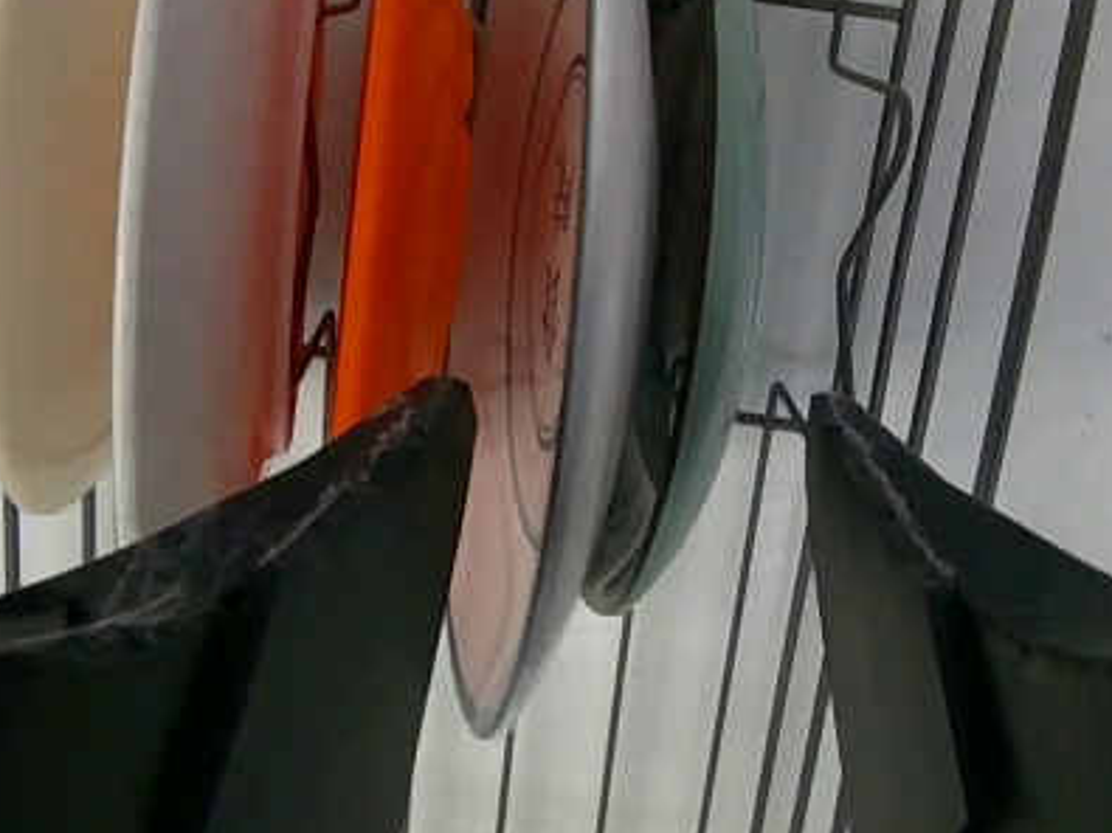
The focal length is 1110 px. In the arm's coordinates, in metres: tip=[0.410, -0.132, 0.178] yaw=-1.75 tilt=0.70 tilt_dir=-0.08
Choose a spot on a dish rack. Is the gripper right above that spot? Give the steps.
Dish rack: pixel (654, 825)
Spot straight below the gripper: (630, 412)
Error right in the image ≈ -0.015 m (measured parallel to the ground, though from here the point appears right of the landing spot)
Error up in the image ≈ -0.187 m
Image right, in the arm's axes = (cos(yaw), sin(yaw)) = (cos(-1.75), sin(-1.75)) = (-0.178, -0.984)
Image up, in the arm's axes = (-sin(yaw), cos(yaw)) = (0.984, -0.178)
Move = error right × image right + error up × image up = -0.015 × (-0.178, -0.984) + (-0.187) × (0.984, -0.178) = (-0.181, 0.048) m
Target = tip + move = (0.410, -0.132) + (-0.181, 0.048) = (0.229, -0.084) m
Length of the move = √((-0.181)² + 0.048²) = 0.187 m
Lined up (within 0.02 m)? 0.187 ≥ 0.02, so no
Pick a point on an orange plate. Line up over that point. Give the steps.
Orange plate: pixel (403, 257)
Spot straight below the gripper: (630, 412)
Error right in the image ≈ -0.042 m
Error up in the image ≈ 0.015 m
Image right, in the arm's axes = (cos(yaw), sin(yaw)) = (cos(-1.75), sin(-1.75)) = (-0.178, -0.984)
Image up, in the arm's axes = (-sin(yaw), cos(yaw)) = (0.984, -0.178)
Move = error right × image right + error up × image up = -0.042 × (-0.178, -0.984) + 0.015 × (0.984, -0.178) = (0.022, 0.039) m
Target = tip + move = (0.410, -0.132) + (0.022, 0.039) = (0.432, -0.093) m
Length of the move = √(0.022² + 0.039²) = 0.045 m
Lined up before moving (within 0.02 m)? 0.045 ≥ 0.02, so no
